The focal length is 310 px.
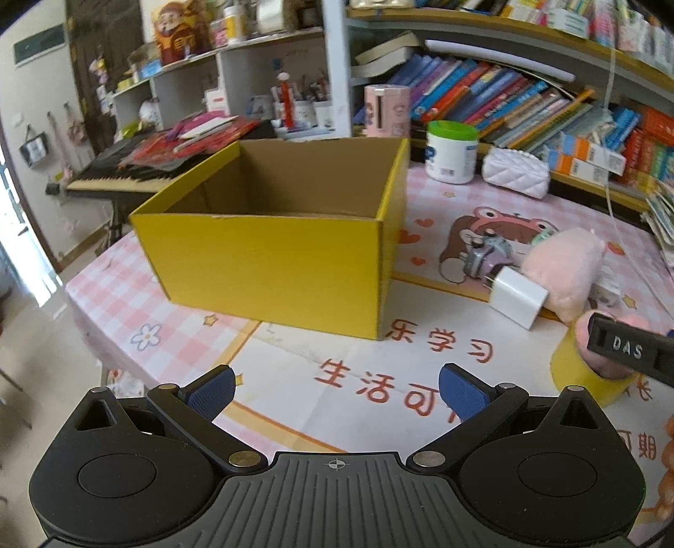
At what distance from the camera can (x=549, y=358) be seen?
0.778ft

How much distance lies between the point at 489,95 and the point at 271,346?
2.050 feet

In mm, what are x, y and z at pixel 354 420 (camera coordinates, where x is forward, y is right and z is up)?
(218, 11, -95)

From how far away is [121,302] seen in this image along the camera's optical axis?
13.05 inches

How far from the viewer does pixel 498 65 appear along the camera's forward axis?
0.452m

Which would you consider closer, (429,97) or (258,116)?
(429,97)

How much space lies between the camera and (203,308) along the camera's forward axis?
1.027 ft

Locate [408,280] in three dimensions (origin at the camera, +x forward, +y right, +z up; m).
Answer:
(0.327, 0.074, 0.010)

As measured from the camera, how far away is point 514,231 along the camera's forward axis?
39.2 cm

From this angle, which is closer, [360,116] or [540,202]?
[540,202]

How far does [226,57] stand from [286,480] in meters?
1.008

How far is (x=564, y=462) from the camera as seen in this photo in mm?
48

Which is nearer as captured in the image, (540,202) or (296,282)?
(296,282)

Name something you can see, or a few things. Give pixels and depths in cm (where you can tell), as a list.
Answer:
- pink fluffy heart (606,367)
- pale pink plush toy (562,270): 23.4 cm
- pink checked tablecloth (113,308): 32.4 cm
- white charger (517,300): 25.2 cm
- yellow tape roll (577,371): 19.0 cm
- yellow box (269,270): 24.7 cm

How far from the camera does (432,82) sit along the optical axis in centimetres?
53.9

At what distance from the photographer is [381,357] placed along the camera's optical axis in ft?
0.845

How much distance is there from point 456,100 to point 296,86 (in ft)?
1.803

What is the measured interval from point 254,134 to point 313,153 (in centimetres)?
39.3
